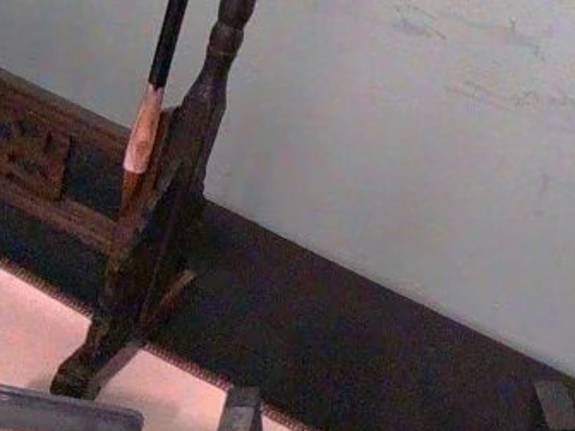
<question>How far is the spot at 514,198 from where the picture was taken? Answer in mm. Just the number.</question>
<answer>407</answer>
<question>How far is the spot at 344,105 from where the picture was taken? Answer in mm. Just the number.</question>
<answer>427</answer>
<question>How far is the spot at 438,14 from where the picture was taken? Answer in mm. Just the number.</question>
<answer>384</answer>
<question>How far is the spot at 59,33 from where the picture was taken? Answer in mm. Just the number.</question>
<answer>485</answer>
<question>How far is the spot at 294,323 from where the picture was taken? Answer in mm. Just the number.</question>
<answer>395</answer>
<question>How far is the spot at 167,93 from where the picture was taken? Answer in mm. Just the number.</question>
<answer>473</answer>
